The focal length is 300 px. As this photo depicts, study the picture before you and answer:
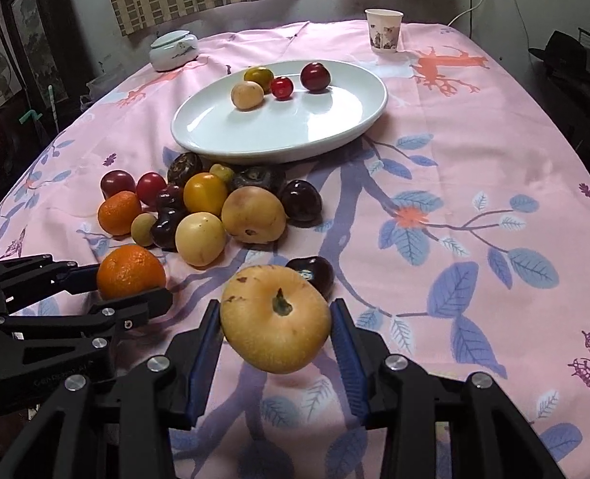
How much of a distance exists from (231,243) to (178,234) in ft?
0.140

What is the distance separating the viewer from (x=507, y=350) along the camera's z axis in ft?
0.451

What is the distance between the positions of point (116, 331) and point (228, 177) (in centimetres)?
16.6

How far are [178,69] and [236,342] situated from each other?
2.315 feet

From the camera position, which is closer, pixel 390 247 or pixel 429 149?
pixel 390 247

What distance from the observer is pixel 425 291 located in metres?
0.172

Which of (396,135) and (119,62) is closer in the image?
(396,135)

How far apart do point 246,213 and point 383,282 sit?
100mm

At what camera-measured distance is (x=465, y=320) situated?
0.154 meters

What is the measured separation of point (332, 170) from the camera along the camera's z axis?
0.261m

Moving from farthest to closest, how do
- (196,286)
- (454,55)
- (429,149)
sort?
1. (454,55)
2. (429,149)
3. (196,286)

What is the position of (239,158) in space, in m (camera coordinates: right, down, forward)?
(-0.047, -0.070, 0.246)

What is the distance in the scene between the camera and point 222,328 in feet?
0.358

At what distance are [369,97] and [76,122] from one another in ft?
2.002

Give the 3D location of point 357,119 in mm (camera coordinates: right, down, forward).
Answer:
(69, -130, 301)

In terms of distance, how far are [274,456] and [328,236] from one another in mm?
151

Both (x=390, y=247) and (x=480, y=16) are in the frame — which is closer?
(x=390, y=247)

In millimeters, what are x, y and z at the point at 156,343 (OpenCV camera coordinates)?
(-90, 69, 170)

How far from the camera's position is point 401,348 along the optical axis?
0.152 meters

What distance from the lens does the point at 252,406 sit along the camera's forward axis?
12.3 centimetres

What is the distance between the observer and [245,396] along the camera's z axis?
12.8 centimetres

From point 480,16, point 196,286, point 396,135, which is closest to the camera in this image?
point 196,286

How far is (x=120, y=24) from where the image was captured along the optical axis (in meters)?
0.998
